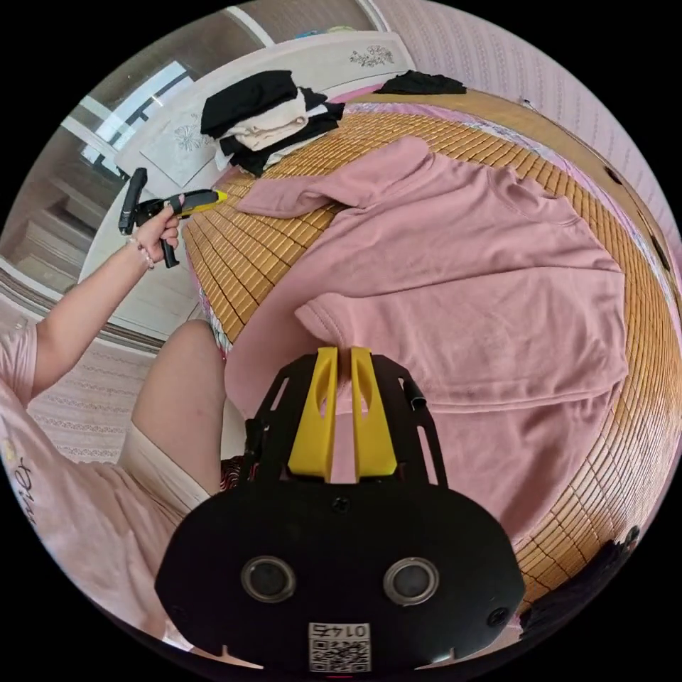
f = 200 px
From the camera's point of view, is the spot at (301, 230) more than 710 mm away? -> No
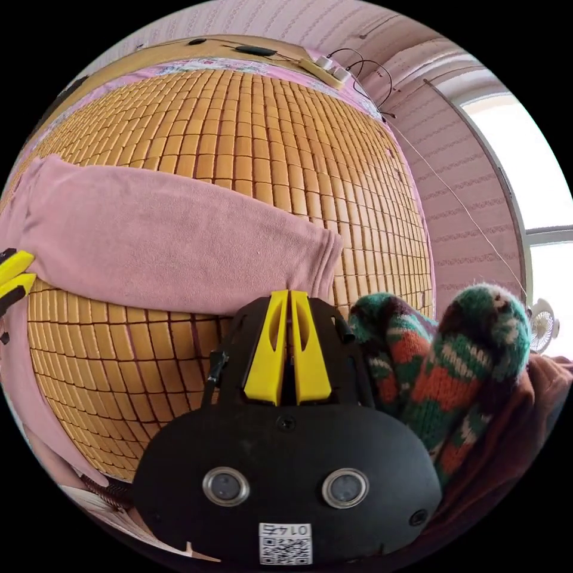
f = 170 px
From the camera's point of view, is the spot at (199, 291) more than 100 mm away? -> Yes
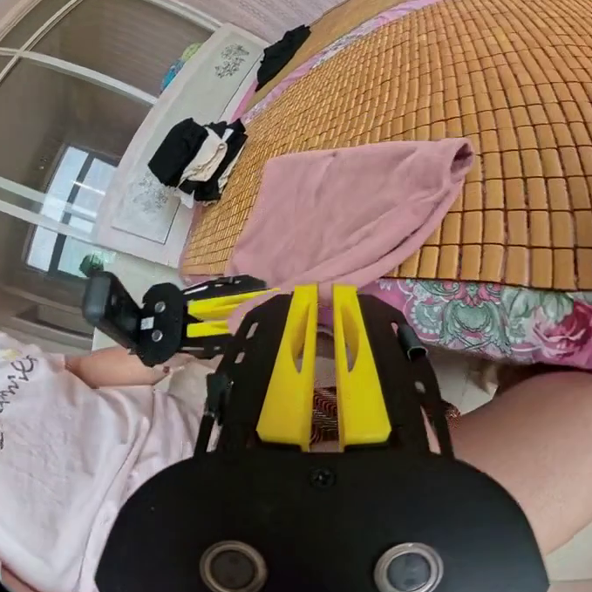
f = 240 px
From the camera's point of view, is the spot at (161, 158) more than 2000 mm away? -> No
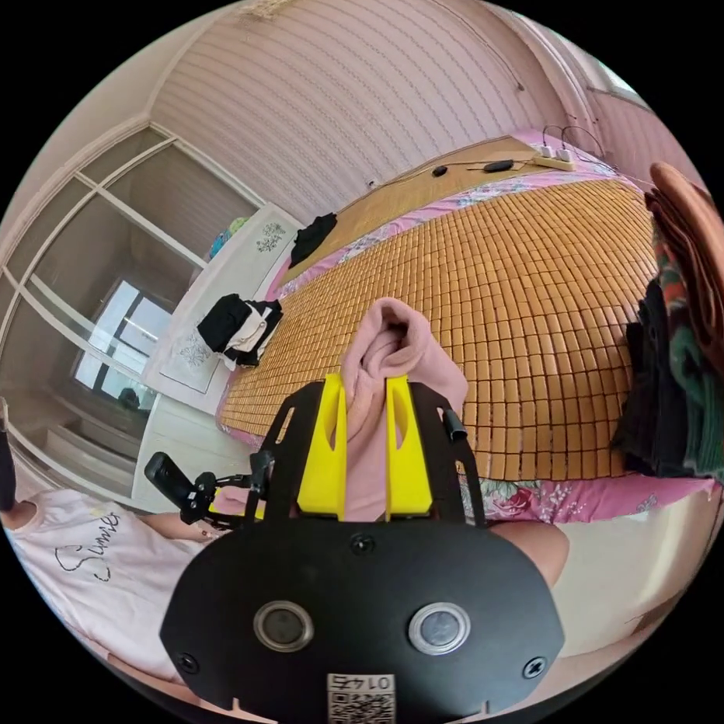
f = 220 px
From the camera's point of view, is the spot at (275, 493) more than 140 mm away? -> No
